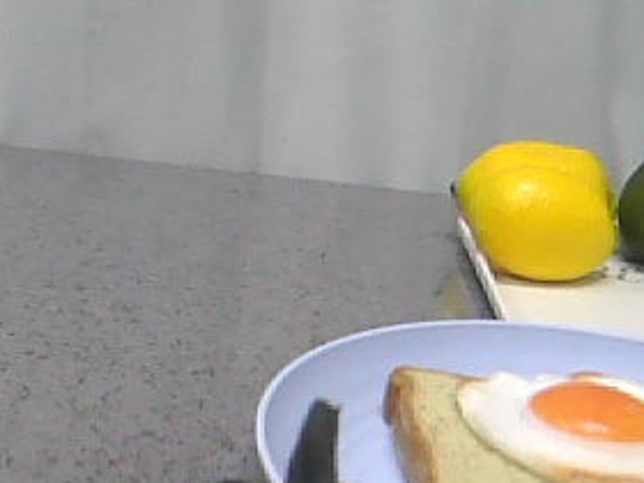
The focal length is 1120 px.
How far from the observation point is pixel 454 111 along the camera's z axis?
30.73 inches

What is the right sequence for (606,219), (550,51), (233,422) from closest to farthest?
(233,422) → (606,219) → (550,51)

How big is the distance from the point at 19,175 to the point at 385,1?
0.264 meters

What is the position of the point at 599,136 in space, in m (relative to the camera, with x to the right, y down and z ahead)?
(0.190, -0.071, 0.789)

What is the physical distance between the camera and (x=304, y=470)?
11.7cm

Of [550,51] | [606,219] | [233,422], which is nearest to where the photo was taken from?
[233,422]

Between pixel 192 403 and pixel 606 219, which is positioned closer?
pixel 192 403

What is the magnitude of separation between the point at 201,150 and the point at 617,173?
29.0 centimetres

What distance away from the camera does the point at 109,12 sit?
2.466 feet

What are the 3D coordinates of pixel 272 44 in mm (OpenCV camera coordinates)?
(-33, -131, 764)

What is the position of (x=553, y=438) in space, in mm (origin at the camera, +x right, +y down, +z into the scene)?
(68, 58, 331)

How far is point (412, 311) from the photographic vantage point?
0.539 meters

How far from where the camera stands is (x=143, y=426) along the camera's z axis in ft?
1.265

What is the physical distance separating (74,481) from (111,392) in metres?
0.069

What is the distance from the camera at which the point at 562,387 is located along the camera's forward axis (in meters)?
0.358

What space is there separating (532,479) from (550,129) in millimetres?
497

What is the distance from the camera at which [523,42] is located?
766mm

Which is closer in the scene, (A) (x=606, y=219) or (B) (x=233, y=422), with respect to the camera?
(B) (x=233, y=422)

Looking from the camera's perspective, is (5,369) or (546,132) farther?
(546,132)

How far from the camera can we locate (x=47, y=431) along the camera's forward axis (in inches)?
14.69

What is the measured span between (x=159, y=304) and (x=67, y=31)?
1.021ft

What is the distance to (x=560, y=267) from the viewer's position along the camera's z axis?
58.1 cm

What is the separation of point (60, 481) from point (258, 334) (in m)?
0.156
